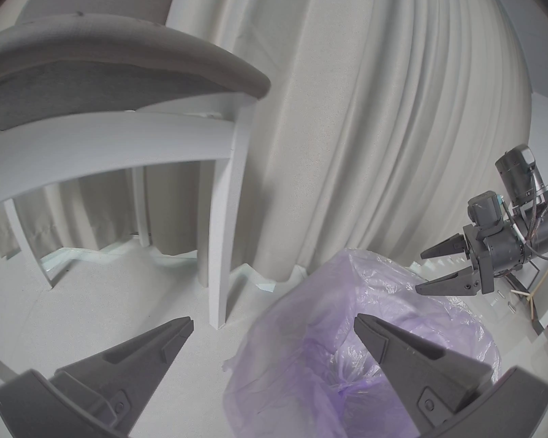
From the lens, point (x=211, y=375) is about two hundred forty-two millimetres away.
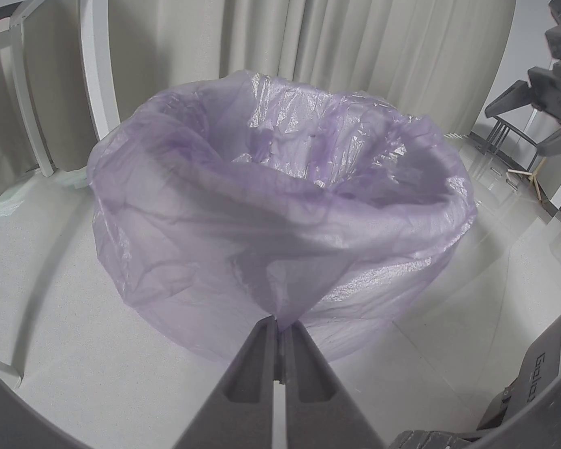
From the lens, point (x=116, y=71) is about two hundred fifty-four millimetres away.
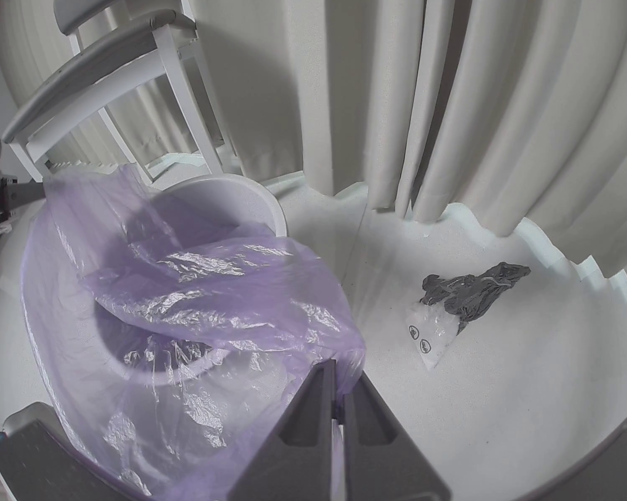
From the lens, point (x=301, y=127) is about four hundred twenty-eight millimetres away.
